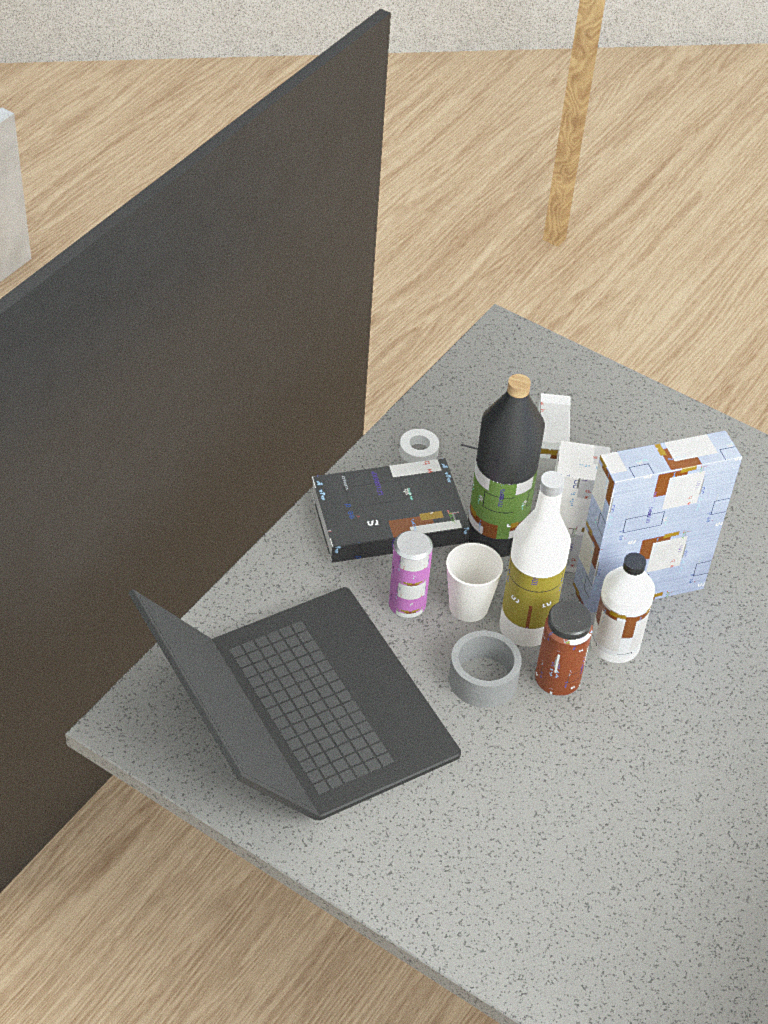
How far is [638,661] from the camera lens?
246.7 cm

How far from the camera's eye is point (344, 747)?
2.328 m

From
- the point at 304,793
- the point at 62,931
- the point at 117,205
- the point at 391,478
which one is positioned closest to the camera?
the point at 304,793

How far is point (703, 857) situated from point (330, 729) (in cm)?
50.9

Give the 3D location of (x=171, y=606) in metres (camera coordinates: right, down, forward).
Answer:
(-0.363, 0.161, 3.024)

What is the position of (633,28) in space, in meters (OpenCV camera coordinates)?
(0.667, -1.292, 4.735)

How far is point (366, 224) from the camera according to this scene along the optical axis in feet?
9.795

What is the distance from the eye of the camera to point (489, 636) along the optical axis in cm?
242.1

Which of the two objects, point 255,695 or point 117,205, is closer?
point 255,695

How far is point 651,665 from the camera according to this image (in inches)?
96.98

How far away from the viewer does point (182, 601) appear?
3.052 meters

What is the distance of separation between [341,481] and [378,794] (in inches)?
20.71

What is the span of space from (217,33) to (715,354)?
1593 mm

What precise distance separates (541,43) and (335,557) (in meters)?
2.597

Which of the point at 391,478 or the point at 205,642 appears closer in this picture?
the point at 205,642

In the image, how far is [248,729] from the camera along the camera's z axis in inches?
89.05

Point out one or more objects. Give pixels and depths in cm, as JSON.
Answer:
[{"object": "box", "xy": [658, 513], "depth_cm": 239.4}]

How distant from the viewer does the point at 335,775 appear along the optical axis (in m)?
2.298
